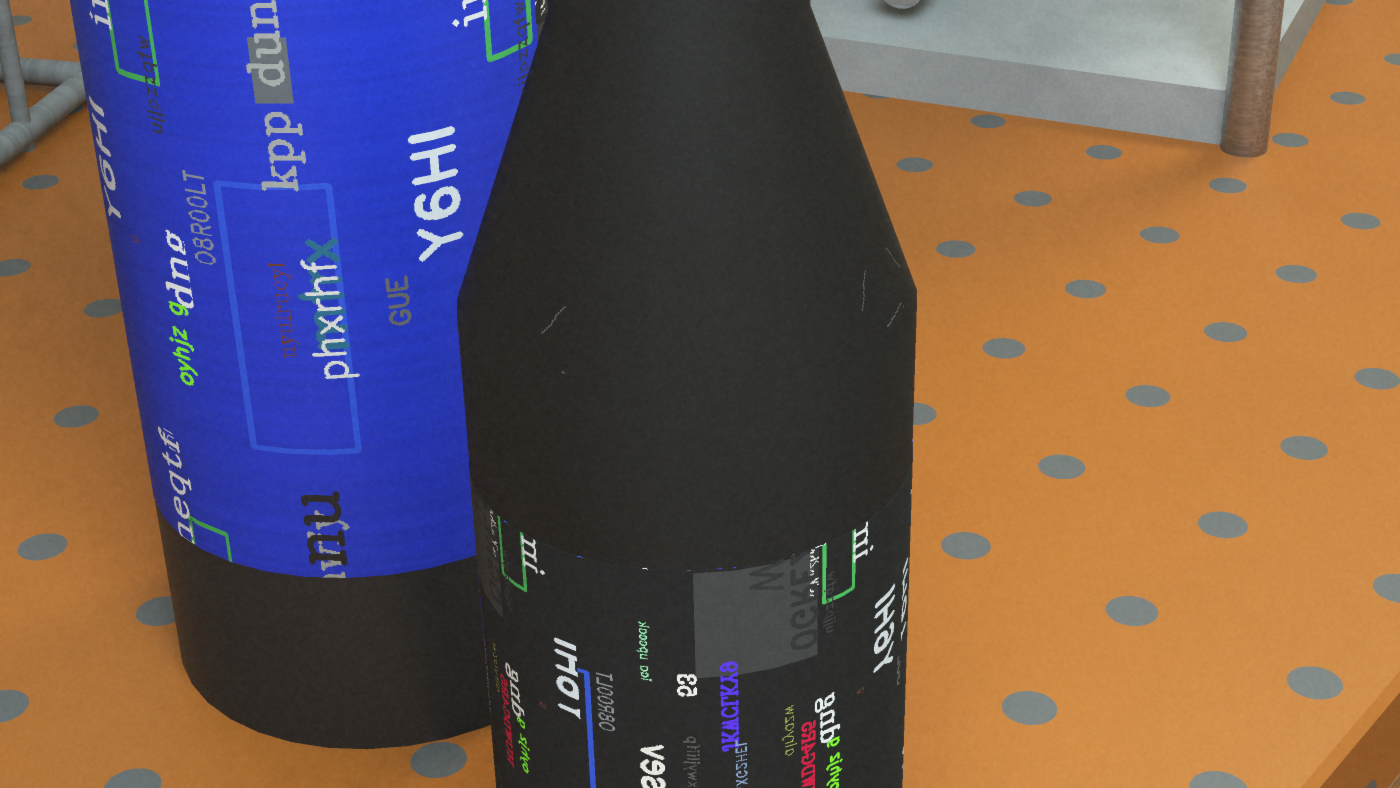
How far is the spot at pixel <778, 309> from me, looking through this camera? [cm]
26.4

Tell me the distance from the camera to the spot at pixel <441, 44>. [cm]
36.5

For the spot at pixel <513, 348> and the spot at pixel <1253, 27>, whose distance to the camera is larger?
spot at pixel <1253, 27>

